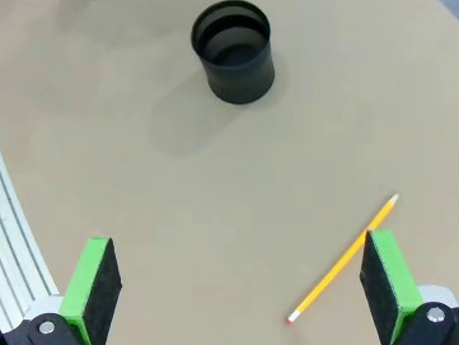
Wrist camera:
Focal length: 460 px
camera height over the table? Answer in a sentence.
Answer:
The camera is at 50.5 centimeters.
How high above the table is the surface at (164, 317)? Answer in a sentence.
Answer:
Its height is 0.0 centimeters.
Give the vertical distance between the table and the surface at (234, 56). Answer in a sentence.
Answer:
It's 2.2 centimeters up.
